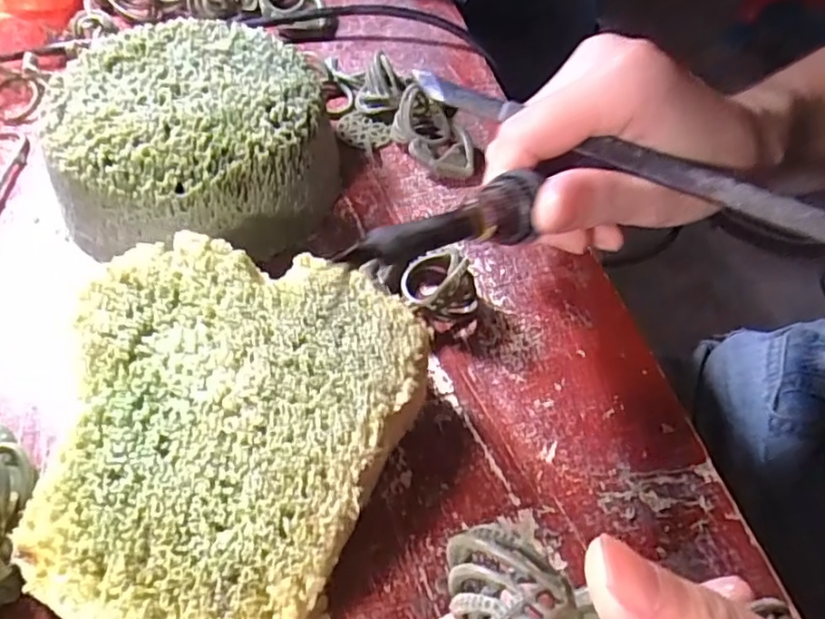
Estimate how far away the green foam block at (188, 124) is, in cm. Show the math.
Edge pixels: (40, 141), (337, 141)
Physical span: about 11.7 cm
Span in pixels = 337 - 40 = 297 px
Focal length: about 610 px
Distance from the camera = focal length * physical span / span in pixels = 610 * 11.7 / 297 = 24.0 cm
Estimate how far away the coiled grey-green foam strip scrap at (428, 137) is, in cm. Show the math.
Edge pixels: (398, 105), (474, 174)
Physical span: about 4.5 cm
Span in pixels = sqrt((474 - 398)^2 + (174 - 105)^2) = 103 px
Distance from the camera = focal length * physical span / span in pixels = 610 * 4.5 / 103 = 26.7 cm
